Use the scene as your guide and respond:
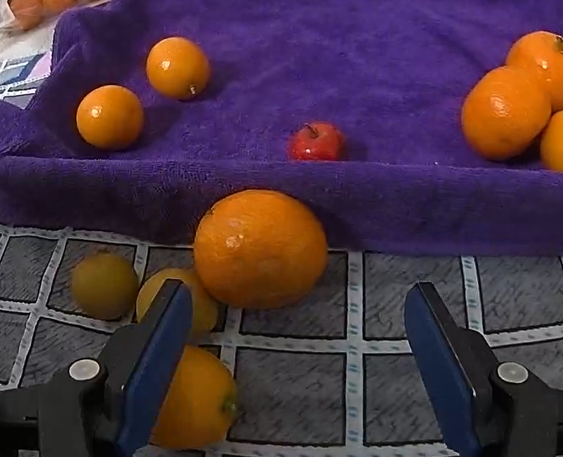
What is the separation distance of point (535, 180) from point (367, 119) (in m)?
0.09

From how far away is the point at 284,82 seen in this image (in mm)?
208

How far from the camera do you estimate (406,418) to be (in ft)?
0.39

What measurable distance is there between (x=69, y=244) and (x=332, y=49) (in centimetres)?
17.3

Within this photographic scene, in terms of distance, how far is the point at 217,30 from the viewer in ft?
0.81

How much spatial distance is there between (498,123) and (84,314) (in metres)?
0.18

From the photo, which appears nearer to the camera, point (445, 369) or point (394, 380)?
point (445, 369)

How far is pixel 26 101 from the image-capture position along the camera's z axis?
0.25 metres

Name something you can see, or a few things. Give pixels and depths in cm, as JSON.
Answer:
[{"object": "purple plush towel", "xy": [358, 32], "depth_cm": 22.9}, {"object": "yellow-orange lemon-shaped fruit", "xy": [191, 399], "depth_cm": 10.7}]

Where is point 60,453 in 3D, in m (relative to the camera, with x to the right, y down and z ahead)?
(-0.036, 0.038, 0.055)

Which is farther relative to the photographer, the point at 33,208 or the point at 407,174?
the point at 33,208

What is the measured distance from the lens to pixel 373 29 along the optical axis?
0.23 meters

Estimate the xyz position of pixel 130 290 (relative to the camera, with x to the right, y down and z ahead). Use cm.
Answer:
(-5.5, 2.3, 14.6)

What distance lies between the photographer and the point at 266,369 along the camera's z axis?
134 millimetres

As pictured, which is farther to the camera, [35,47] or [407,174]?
[35,47]

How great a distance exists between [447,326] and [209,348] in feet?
0.27

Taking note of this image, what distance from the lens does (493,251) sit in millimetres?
141

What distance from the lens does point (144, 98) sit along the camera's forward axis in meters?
0.22
